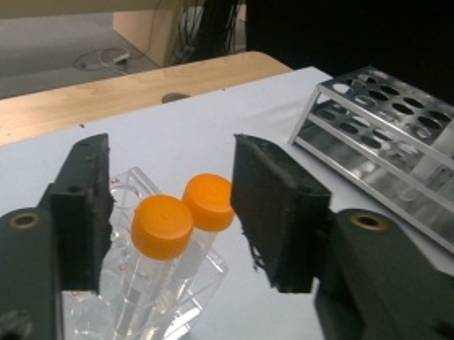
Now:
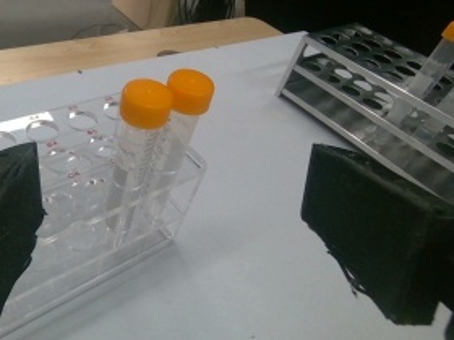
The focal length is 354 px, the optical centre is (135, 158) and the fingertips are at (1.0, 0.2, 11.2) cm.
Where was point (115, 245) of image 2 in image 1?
out of view
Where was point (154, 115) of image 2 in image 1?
[172, 245]
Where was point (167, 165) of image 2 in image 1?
[185, 271]
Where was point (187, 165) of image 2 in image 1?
[206, 270]
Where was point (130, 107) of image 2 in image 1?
[145, 236]
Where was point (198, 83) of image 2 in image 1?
[219, 192]
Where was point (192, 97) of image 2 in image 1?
[213, 214]
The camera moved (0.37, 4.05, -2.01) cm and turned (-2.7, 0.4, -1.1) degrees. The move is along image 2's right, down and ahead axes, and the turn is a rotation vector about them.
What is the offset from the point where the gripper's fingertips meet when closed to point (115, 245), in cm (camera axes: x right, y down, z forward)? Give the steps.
Match in image 1: out of view, so can't triangulate
Estimated depth ≈ 19.6 cm
Right of the camera = (x - centre x) × depth / focal length = (115 - 135) × 19.6 / 354 = -1.1 cm
Down from the camera = (y - centre y) × depth / focal length = (245 - 158) × 19.6 / 354 = 4.8 cm
Offset = (right, down, depth) - fingertips = (-1.1, 4.8, 19.6) - (1.0, 0.2, 11.2) = (-2.1, 4.6, 8.4) cm
Would closing now pinch that exact spot? no
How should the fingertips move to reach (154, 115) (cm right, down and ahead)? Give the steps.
Match in image 1: (172, 245)
Lens distortion: small
Without the rotation = (172, 245) rotated by (2.7, -0.4, 1.1) degrees = (168, 228)
Disparity in y = 228 - 115 = 113 px
Pixels from centre = 228 - 158 = 70 px
Depth = (focal length × move down - pixels from centre × move ahead) / disparity = (354 × 4.05 - 70 × (-2.01)) / 113 = (1433.7 - (-140.7)) / 113 = 1574.4 / 113 = 13.9 cm
Right of the camera = (x - centre x) × depth / focal length = (154 - 135) × 13.9 / 354 = 0.7 cm
Down from the camera = (y - centre y) × depth / focal length = (115 - 158) × 13.9 / 354 = -1.7 cm
Offset = (right, down, depth) - fingertips = (0.7, -1.7, 13.9) - (1.0, 0.2, 11.2) = (-0.3, -1.9, 2.7) cm
Would closing now pinch that exact spot? no
